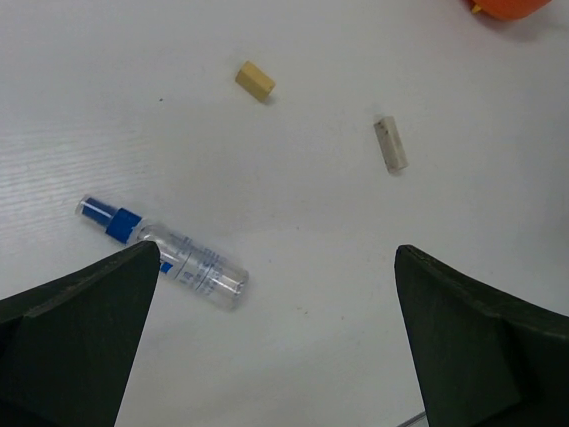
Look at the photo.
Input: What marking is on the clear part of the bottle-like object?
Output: Whitish bands or lines
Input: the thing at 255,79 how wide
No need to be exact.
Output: 2 centimetres
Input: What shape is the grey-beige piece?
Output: It is a short, narrow stick shape.
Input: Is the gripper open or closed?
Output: The gripper is open.
